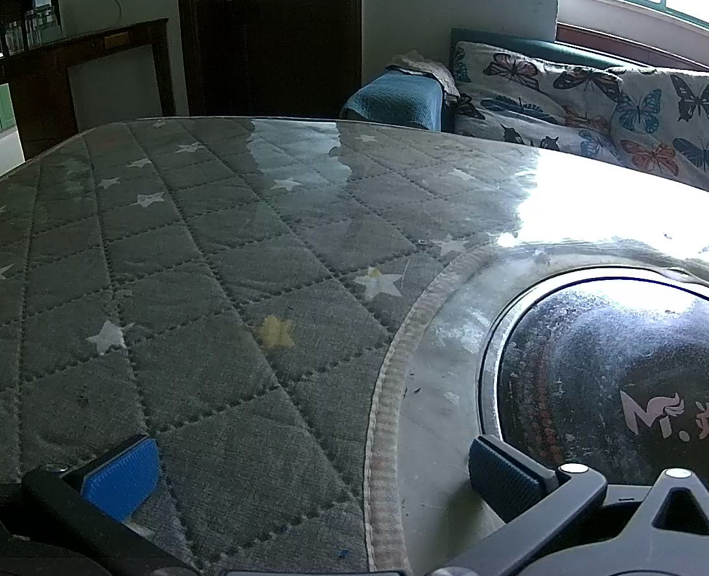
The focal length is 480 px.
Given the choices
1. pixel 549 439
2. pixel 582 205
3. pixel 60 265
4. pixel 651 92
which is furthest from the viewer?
pixel 651 92

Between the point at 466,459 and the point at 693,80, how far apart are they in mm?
1836

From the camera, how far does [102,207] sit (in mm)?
320

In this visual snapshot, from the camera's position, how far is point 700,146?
52.96 inches

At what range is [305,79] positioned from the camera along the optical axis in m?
2.092

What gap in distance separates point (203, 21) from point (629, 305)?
232.8 centimetres

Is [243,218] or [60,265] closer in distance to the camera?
[60,265]

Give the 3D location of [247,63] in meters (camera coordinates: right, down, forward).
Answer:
(-0.500, -1.113, 2.151)

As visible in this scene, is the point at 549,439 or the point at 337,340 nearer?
the point at 549,439

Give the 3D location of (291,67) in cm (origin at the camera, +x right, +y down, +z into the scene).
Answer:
(-27.7, -104.0, 208.5)

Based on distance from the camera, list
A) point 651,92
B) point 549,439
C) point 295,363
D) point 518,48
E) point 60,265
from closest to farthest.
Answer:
1. point 549,439
2. point 295,363
3. point 60,265
4. point 651,92
5. point 518,48

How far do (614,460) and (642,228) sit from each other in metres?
0.228

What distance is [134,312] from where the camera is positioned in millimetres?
218

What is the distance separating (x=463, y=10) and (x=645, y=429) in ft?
6.192

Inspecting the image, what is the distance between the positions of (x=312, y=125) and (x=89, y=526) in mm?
466

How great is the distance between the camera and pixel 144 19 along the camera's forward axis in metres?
1.922

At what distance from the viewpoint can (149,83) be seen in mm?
2068

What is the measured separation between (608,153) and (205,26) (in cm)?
183.0

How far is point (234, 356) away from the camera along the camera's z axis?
195 mm

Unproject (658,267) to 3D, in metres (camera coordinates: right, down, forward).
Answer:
(0.202, -0.018, 0.276)

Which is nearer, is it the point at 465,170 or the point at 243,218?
the point at 243,218

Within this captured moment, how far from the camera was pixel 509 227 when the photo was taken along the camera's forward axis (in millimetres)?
300

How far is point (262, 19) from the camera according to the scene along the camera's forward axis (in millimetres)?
2034
